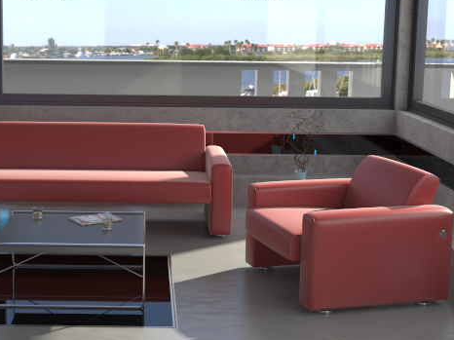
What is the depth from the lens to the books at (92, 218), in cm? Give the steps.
Opposite edges: (71, 221), (119, 217)
True size parallel to the image plane ≈ 35.6 cm
Size in pixels = sqrt((119 - 71)^2 + (221 - 217)^2) = 48 px
Focal length ≈ 860 px
Distance = focal length * true size / size in pixels = 860 * 35.6 / 48 = 637.8 cm
